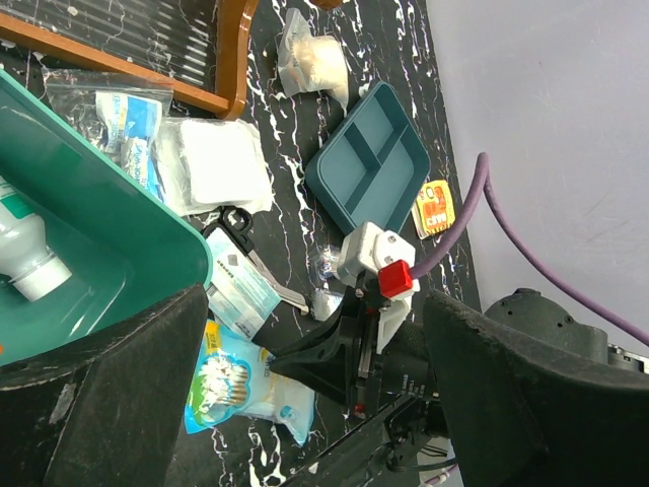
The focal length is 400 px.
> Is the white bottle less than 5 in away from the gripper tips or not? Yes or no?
No.
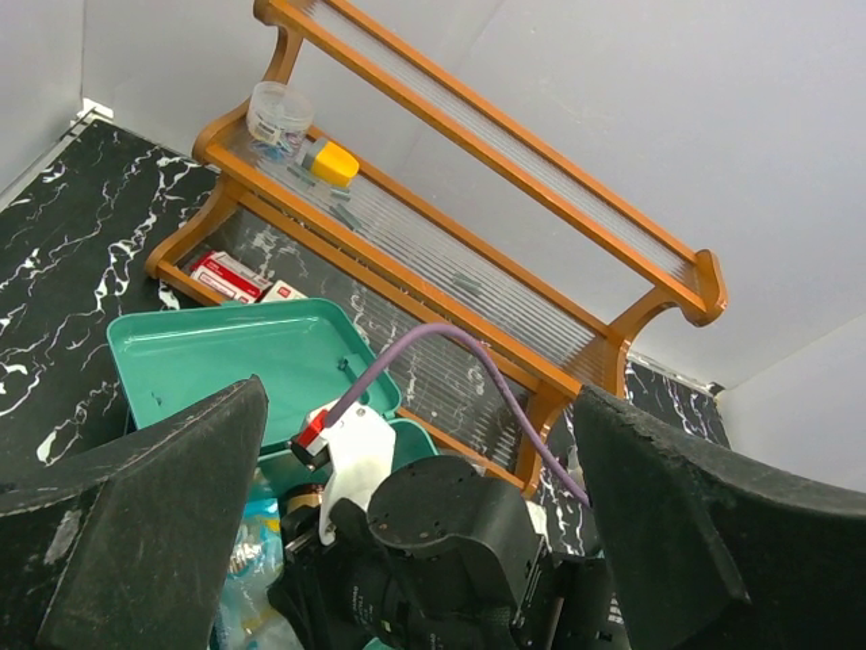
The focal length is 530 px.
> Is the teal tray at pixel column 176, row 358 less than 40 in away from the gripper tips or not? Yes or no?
Yes.
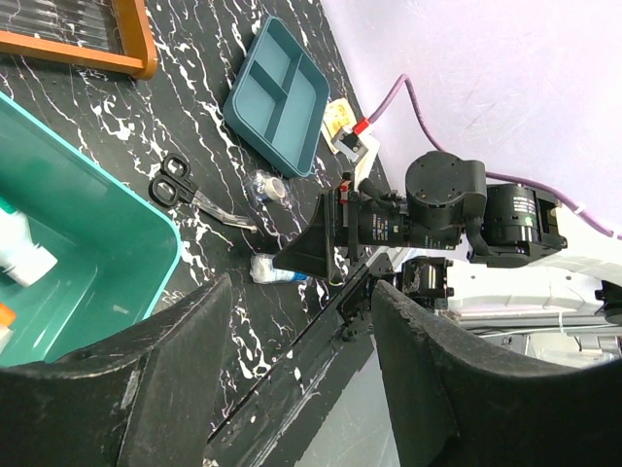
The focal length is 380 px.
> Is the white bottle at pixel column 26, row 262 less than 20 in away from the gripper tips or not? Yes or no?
Yes.
